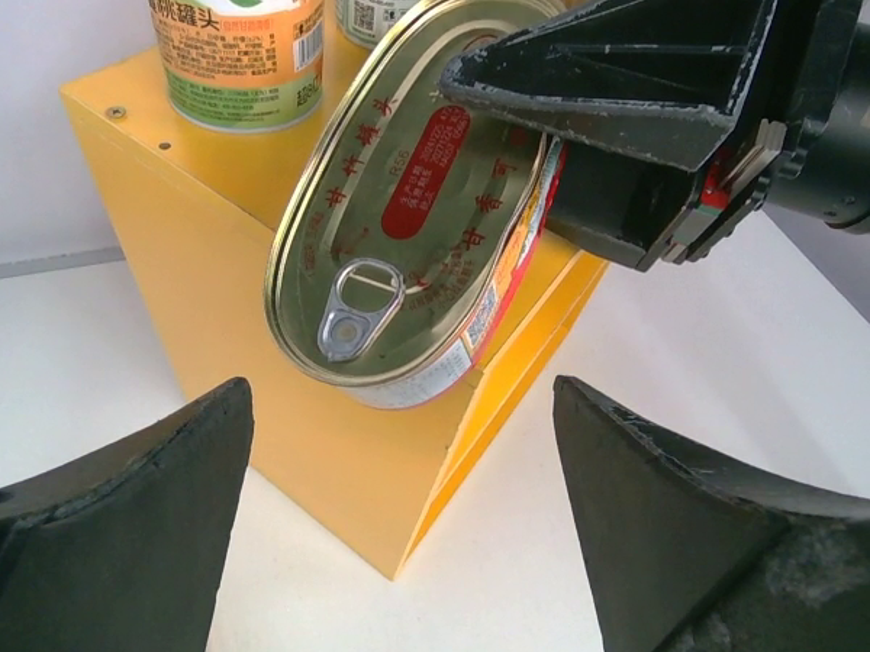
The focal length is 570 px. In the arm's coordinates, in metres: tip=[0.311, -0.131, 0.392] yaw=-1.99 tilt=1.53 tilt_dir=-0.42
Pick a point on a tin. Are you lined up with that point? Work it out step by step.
Tin: at (239, 35)
Spot straight below the gripper: (401, 395)
Offset right in the picture ~ -0.067 m
Offset up in the picture ~ 0.150 m
Picture right, in the arm's axes = (cos(yaw), sin(yaw)) = (cos(-1.99), sin(-1.99)) = (-0.407, -0.913)
Picture up, in the arm's axes = (-sin(yaw), cos(yaw)) = (0.913, -0.407)
Move = offset right * picture right + offset up * picture up = -0.067 * (-0.407, -0.913) + 0.150 * (0.913, -0.407) = (0.164, 0.000) m
Target = tip + move = (0.311, -0.131) + (0.164, 0.000) = (0.475, -0.131) m
Length of the move = sqrt(0.164**2 + 0.000**2) = 0.164 m
Lined up (within 0.02 m)? 0.164 >= 0.02, so no
